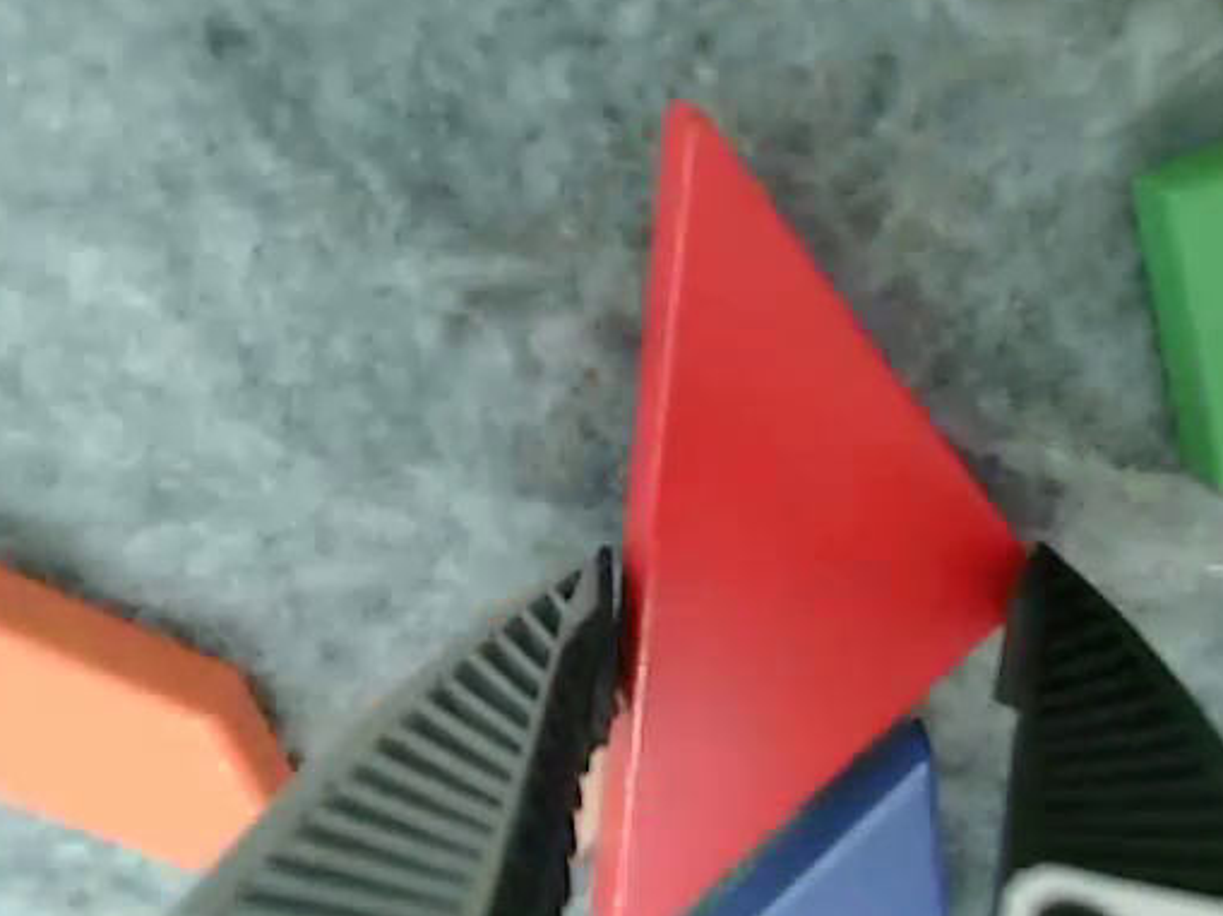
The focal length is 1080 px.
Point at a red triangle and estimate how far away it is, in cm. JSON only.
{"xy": [820, 558], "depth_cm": 11.1}
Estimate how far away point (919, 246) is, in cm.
10.9
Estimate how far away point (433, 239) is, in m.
0.107
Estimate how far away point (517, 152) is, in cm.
10.3
